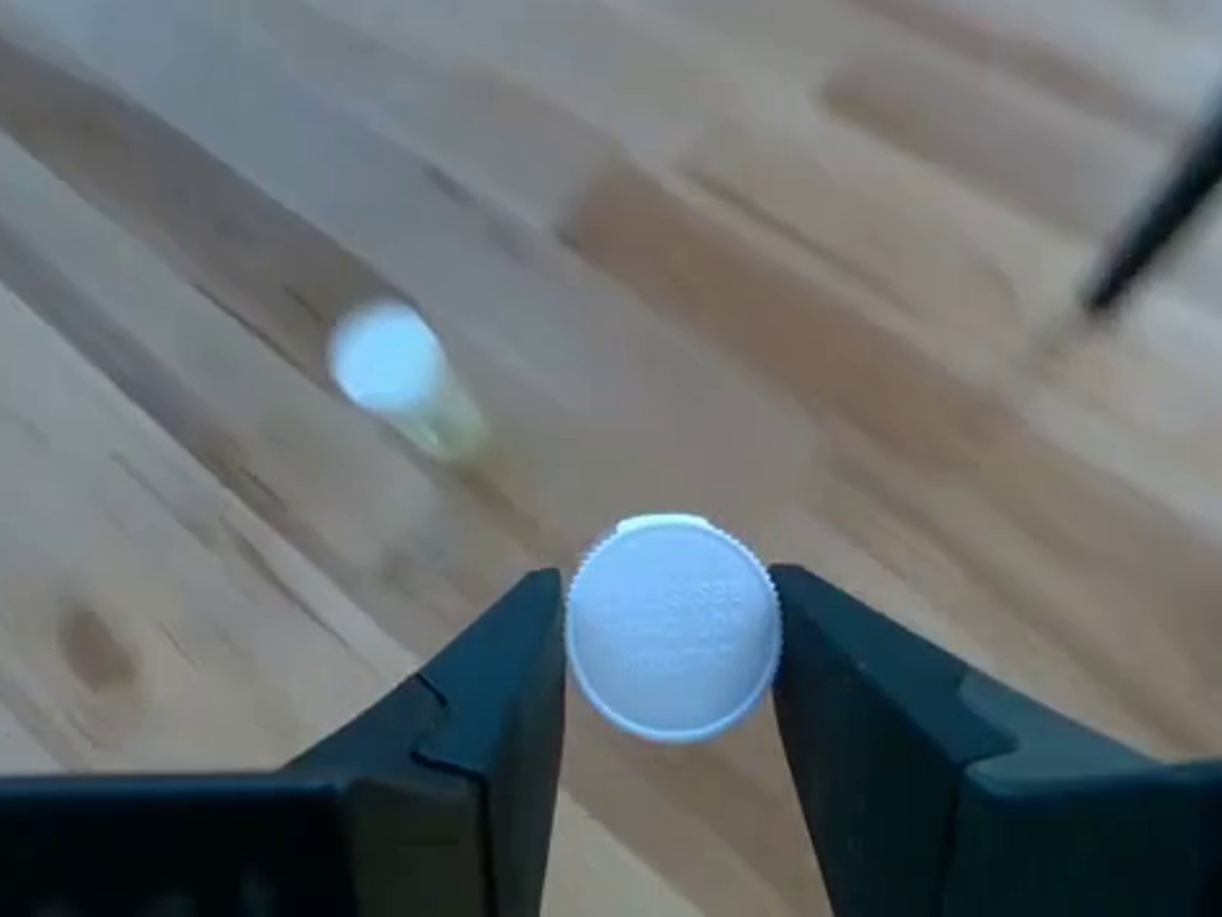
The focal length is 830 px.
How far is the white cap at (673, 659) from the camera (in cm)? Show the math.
Real size ≈ 2.6 cm
Opposite edges: (673, 515), (673, 742)
Size in the image = 742 − 515 = 227 px
Distance from the camera = focal length × real size ÷ size in the image = 830 × 2.6 ÷ 227 = 9.5 cm
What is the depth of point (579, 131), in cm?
29.2
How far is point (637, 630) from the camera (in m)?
0.094
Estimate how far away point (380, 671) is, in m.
0.245
